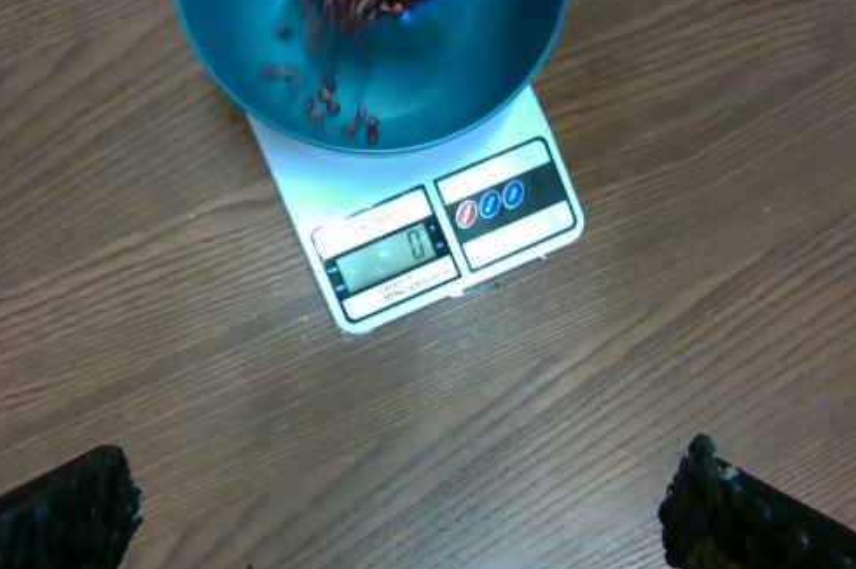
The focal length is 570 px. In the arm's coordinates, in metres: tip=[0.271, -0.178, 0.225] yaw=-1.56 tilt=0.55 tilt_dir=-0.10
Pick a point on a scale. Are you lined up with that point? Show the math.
Scale: at (507, 199)
Going straight down, the gripper lands at: (383, 372)
Error right in the image ≈ 0.068 m
Error up in the image ≈ 0.097 m
Image right, in the arm's axes = (cos(yaw), sin(yaw)) = (cos(-1.56), sin(-1.56)) = (0.011, -1.000)
Image up, in the arm's axes = (-sin(yaw), cos(yaw)) = (1.000, 0.011)
Move = error right × image right + error up × image up = 0.068 × (0.011, -1.000) + 0.097 × (1.000, 0.011) = (0.098, -0.067) m
Target = tip + move = (0.271, -0.178) + (0.098, -0.067) = (0.369, -0.245) m
Length of the move = √(0.098² + (-0.067)²) = 0.119 m
Lined up (within 0.02 m)? 0.119 ≥ 0.02, so no
